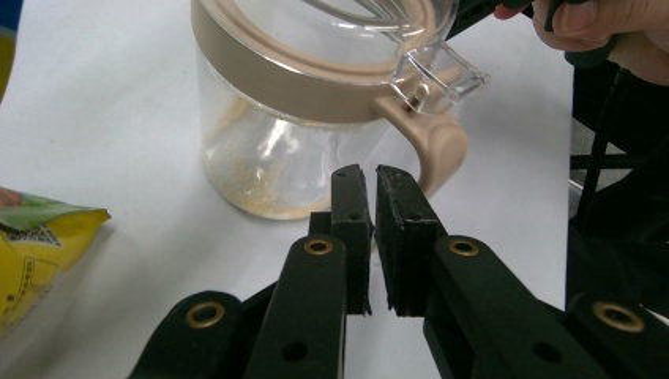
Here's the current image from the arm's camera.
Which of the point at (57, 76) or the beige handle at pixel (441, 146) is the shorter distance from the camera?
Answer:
beige handle at pixel (441, 146)
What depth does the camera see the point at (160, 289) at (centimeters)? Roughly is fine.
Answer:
14
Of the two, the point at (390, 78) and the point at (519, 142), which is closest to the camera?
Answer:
point at (390, 78)
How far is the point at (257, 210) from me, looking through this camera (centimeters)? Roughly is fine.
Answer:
16
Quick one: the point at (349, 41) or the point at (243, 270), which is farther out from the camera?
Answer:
point at (243, 270)
